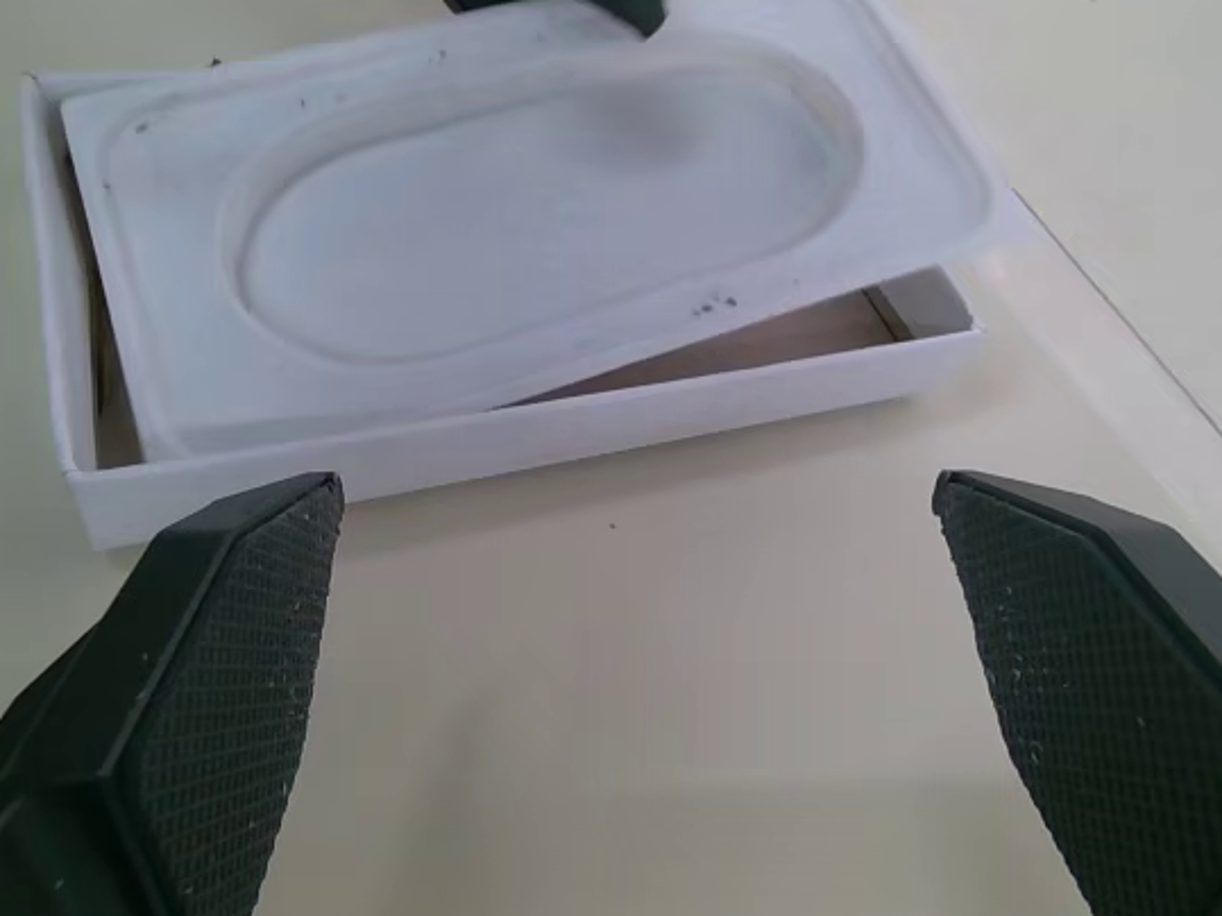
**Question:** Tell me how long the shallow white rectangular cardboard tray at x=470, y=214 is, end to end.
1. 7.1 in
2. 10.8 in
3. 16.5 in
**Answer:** 1

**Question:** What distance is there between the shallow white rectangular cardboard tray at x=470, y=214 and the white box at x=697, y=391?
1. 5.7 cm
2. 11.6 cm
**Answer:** 1

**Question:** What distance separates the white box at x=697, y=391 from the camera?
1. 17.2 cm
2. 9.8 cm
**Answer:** 1

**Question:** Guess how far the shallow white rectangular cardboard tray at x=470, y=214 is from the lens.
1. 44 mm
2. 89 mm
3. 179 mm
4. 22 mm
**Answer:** 3

